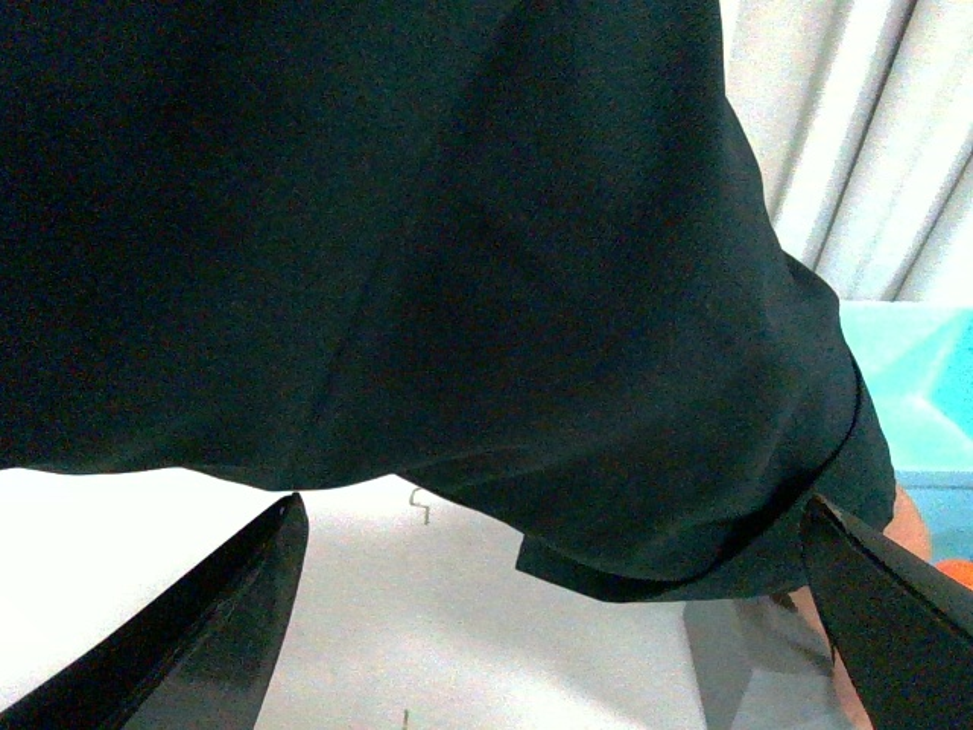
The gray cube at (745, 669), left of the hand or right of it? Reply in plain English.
Relative to the end effector, the gray cube at (745, 669) falls on the right.
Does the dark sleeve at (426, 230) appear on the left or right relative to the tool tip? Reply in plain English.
To reach the dark sleeve at (426, 230), the hand has to go left.
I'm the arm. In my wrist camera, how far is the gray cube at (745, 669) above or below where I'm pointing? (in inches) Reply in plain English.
From the hand camera's perspective, the gray cube at (745, 669) is offset from the gripper centerline by 7.5 inches down.
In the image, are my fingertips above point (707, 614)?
Yes.
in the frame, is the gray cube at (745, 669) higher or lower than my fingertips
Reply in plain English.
The gray cube at (745, 669) is lower in the frame.
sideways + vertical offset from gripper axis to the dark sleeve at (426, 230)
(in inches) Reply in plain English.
In the tool frame, pointing the fingers straight at the dark sleeve at (426, 230) calls for a shift of 0.7 inches left and 1.8 inches up.
